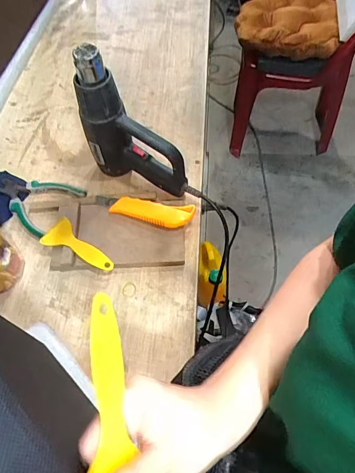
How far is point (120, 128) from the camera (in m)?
0.531
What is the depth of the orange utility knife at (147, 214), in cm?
59.7
